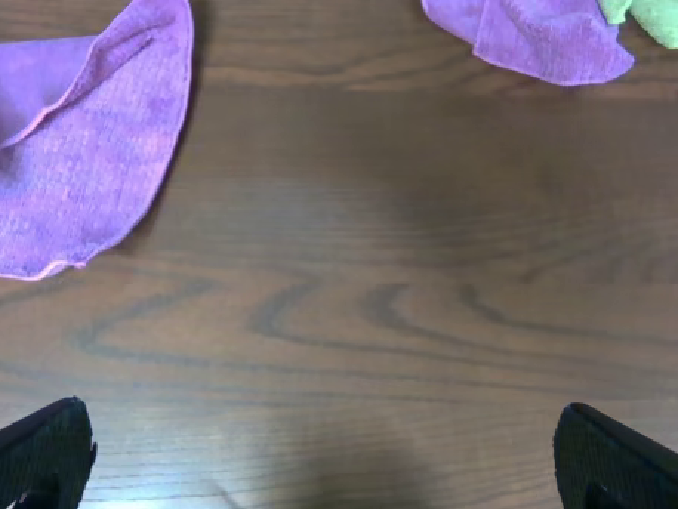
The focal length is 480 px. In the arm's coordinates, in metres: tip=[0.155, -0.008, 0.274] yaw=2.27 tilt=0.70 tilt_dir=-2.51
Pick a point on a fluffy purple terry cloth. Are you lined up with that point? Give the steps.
Fluffy purple terry cloth: pixel (42, 120)
Where the gripper would land if it went straight down: (298, 407)
Error right in the image: about -0.223 m
Error up in the image: about 0.235 m
Image right, in the arm's axes = (cos(yaw), sin(yaw)) = (cos(2.27), sin(2.27)) = (-0.644, 0.765)
Image up, in the arm's axes = (-sin(yaw), cos(yaw)) = (-0.765, -0.644)
Move = error right * image right + error up * image up = -0.223 * (-0.644, 0.765) + 0.235 * (-0.765, -0.644) = (-0.036, -0.322) m
Goal = tip + move = (0.155, -0.008) + (-0.036, -0.322) = (0.119, -0.330) m
Distance to move = sqrt((-0.036)^2 + (-0.322)^2) = 0.324 m
Lined up (within 0.02 m)? 0.324 >= 0.02, so no
